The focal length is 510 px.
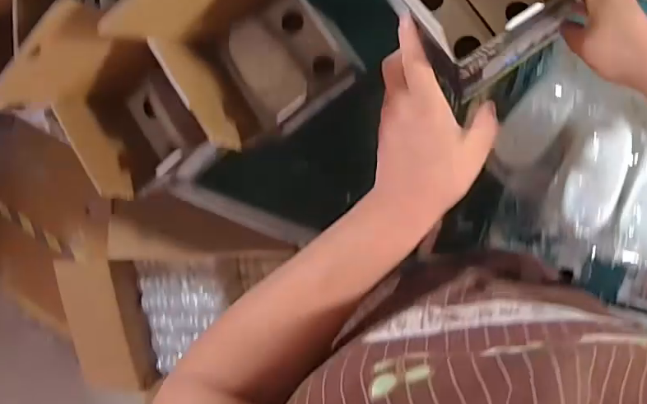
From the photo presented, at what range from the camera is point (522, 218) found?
0.525 m

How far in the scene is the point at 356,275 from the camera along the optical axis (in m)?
0.362

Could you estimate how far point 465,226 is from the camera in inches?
21.37

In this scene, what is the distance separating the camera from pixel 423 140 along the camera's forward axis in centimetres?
36.5

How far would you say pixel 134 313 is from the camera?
1.103 meters

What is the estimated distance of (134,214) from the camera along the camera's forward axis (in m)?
1.021

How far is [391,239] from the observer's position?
37.0 cm

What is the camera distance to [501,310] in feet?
0.960

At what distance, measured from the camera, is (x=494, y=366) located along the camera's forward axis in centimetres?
21.2
